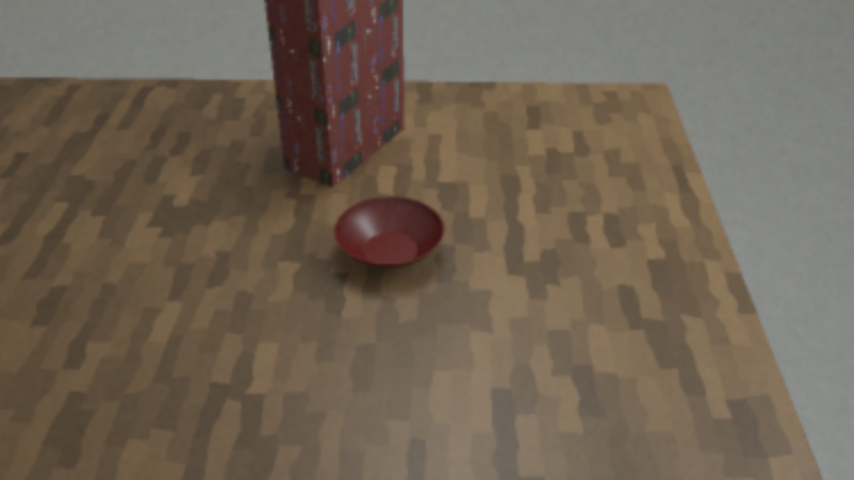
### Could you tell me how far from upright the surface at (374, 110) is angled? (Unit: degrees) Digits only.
0

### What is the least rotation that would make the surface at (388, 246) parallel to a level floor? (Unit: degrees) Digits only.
0

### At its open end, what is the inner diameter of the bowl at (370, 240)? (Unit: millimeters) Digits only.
87

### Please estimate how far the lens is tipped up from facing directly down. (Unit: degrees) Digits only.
51

